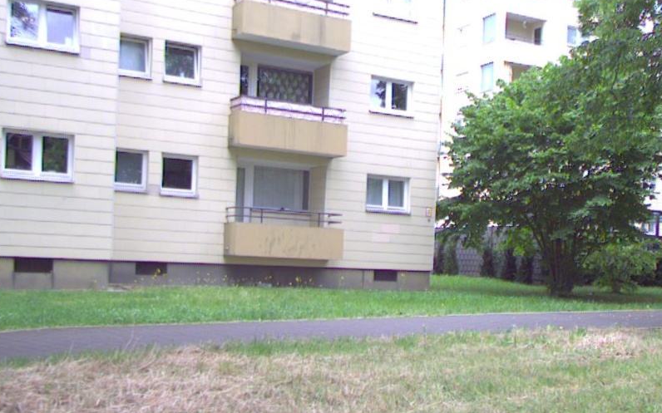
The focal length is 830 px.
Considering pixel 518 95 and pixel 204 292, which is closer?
pixel 204 292

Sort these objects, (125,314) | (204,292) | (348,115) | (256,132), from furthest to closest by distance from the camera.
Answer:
(348,115)
(256,132)
(204,292)
(125,314)

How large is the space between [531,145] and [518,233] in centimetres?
569

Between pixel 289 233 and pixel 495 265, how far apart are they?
11.2 m

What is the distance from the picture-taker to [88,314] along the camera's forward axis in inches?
460

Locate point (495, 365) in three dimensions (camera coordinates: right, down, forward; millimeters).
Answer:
(1539, 1436, 7712)

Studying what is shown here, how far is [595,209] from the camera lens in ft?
66.3

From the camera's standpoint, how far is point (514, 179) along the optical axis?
2084 centimetres

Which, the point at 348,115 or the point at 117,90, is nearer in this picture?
the point at 117,90

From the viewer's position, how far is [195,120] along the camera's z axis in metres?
20.4

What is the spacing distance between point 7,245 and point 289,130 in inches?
291

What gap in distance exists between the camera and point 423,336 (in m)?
10.9

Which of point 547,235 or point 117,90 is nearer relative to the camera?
point 117,90

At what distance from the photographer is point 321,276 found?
2201cm

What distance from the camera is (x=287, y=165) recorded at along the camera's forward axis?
2265cm

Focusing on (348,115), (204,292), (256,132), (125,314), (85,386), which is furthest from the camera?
(348,115)

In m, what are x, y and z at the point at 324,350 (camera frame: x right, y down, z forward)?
(-0.07, 1.53, 9.04)

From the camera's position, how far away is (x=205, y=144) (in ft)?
67.3

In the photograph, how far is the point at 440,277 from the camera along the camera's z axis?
90.4 feet

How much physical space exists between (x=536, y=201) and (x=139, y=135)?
37.3ft

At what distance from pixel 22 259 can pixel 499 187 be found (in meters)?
11.6

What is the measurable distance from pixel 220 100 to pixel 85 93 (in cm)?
397

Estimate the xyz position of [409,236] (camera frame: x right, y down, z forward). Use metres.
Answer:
(2.20, 0.83, 23.37)
